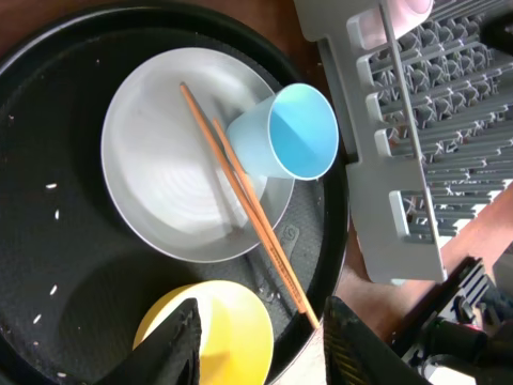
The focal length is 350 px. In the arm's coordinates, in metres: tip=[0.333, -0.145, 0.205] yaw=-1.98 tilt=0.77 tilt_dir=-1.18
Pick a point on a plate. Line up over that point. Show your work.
Plate: at (172, 194)
Where the gripper would land: (110, 248)
Gap right in the picture ≈ 0.048 m
Gap up in the picture ≈ 0.045 m
Picture right, in the arm's axes = (cos(yaw), sin(yaw)) = (cos(-1.98), sin(-1.98)) = (-0.398, -0.917)
Picture up, in the arm's axes = (-sin(yaw), cos(yaw)) = (0.917, -0.398)
Move = gap right * picture right + gap up * picture up = 0.048 * (-0.398, -0.917) + 0.045 * (0.917, -0.398) = (0.022, -0.062) m
New position = tip + move = (0.333, -0.145) + (0.022, -0.062) = (0.355, -0.207) m
Length of the move = sqrt(0.022^2 + (-0.062)^2) = 0.066 m
Lined up before moving (within 0.02 m)? 0.066 >= 0.02, so no
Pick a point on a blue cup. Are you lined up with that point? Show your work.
Blue cup: at (283, 137)
Where the gripper would land: (110, 248)
Gap right in the picture ≈ 0.129 m
Gap up in the picture ≈ 0.096 m
Picture right, in the arm's axes = (cos(yaw), sin(yaw)) = (cos(-1.98), sin(-1.98)) = (-0.398, -0.917)
Picture up, in the arm's axes = (-sin(yaw), cos(yaw)) = (0.917, -0.398)
Move = gap right * picture right + gap up * picture up = 0.129 * (-0.398, -0.917) + 0.096 * (0.917, -0.398) = (0.037, -0.157) m
New position = tip + move = (0.333, -0.145) + (0.037, -0.157) = (0.370, -0.302) m
Length of the move = sqrt(0.037^2 + (-0.157)^2) = 0.161 m
Lined up (within 0.02 m)? 0.161 >= 0.02, so no
